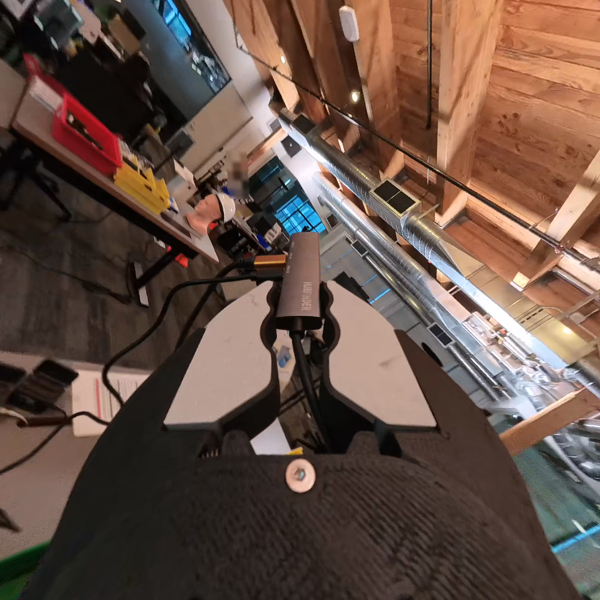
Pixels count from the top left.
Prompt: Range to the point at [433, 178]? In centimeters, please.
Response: In camera coordinates, the point at [433, 178] has a depth of 358.4 cm.

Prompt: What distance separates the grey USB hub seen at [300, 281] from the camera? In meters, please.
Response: The z-distance from the camera to the grey USB hub seen at [300, 281] is 0.132 m.

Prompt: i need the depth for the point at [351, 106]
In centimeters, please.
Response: From the viewpoint of this photo, the point at [351, 106] is 416.0 cm away.

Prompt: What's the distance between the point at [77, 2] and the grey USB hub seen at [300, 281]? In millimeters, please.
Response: As the crow flies, the point at [77, 2] to the grey USB hub seen at [300, 281] is 4285 mm.

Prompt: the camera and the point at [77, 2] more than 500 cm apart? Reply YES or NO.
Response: NO

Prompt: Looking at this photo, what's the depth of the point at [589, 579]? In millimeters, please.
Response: The point at [589, 579] appears at a camera distance of 3125 mm.

